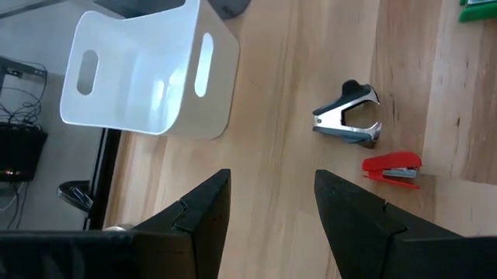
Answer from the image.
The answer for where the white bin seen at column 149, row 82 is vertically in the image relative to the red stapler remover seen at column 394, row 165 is up.
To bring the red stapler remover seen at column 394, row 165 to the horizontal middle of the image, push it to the left.
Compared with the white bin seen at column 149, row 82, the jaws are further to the right in the image.
